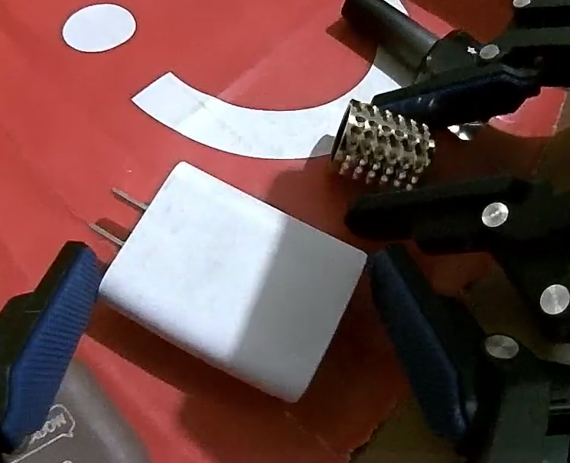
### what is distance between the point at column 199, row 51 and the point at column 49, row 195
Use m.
About 0.081 m apart.

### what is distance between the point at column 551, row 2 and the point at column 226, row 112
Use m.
About 0.124 m apart.

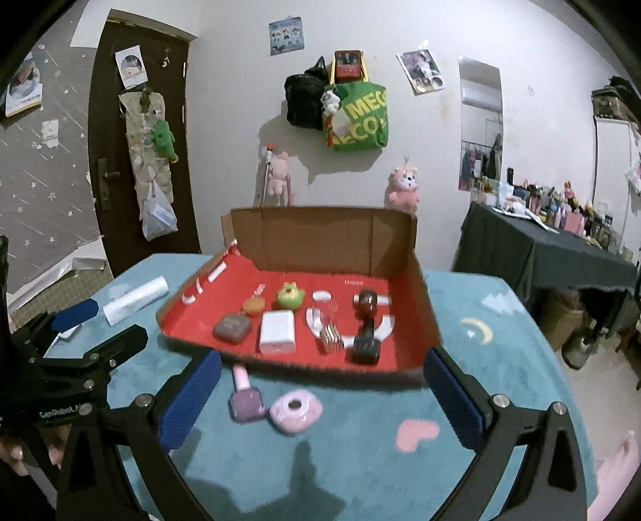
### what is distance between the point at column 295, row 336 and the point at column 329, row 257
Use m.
About 0.204 m apart.

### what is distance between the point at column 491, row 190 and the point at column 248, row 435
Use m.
About 1.549 m apart.

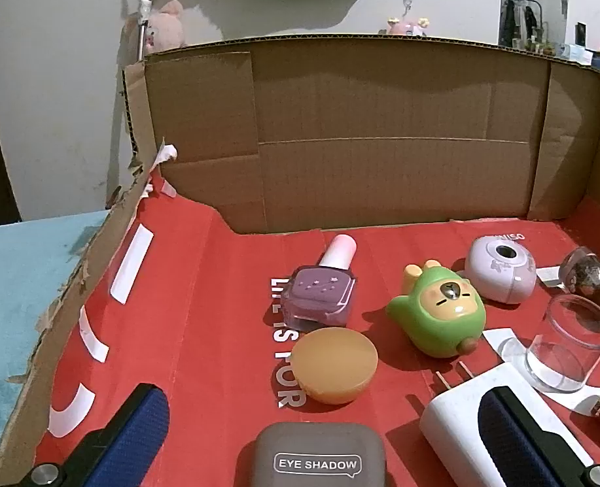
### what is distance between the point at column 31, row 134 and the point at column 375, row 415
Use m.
About 1.457 m apart.

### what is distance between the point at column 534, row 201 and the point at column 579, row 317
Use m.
About 0.155 m apart.

